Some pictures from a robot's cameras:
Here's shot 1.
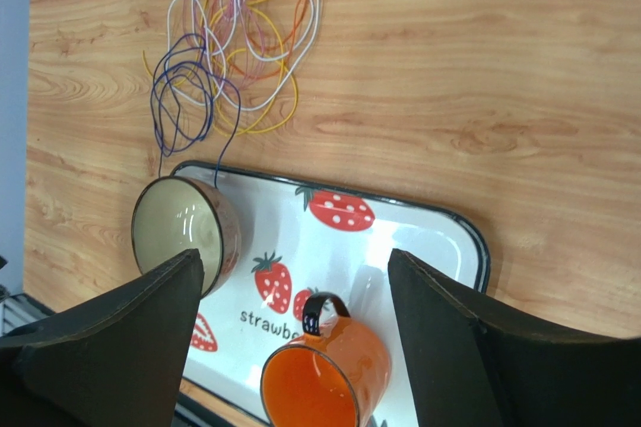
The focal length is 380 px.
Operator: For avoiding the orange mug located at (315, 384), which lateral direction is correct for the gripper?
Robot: left
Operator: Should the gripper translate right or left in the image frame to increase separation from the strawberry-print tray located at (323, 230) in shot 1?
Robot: left
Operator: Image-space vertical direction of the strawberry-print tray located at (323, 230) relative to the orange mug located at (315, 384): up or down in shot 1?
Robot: up
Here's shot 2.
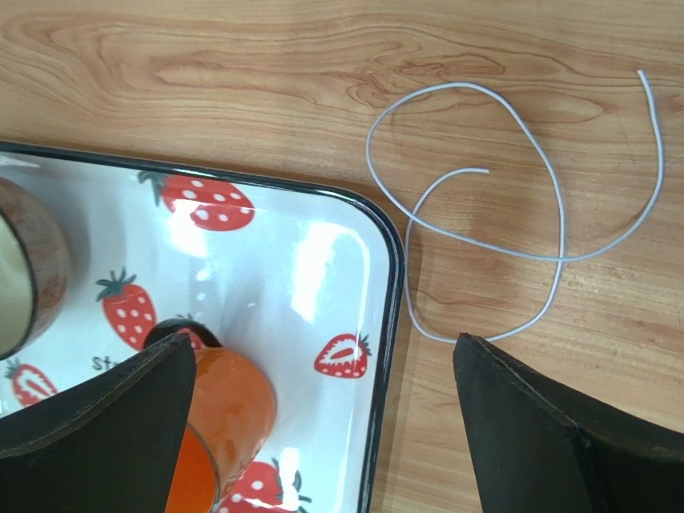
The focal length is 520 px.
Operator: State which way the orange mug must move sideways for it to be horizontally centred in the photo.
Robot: right
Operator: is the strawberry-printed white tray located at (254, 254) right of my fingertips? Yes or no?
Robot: no
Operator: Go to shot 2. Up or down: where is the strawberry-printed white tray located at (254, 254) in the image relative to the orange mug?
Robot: up
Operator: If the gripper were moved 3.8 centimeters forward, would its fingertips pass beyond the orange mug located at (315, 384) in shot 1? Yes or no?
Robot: yes
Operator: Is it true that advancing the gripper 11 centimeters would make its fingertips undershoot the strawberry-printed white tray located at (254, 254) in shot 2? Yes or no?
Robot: yes
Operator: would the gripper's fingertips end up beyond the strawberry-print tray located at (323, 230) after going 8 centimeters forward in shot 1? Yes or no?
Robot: no
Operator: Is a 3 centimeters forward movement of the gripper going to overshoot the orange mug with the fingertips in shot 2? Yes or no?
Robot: no
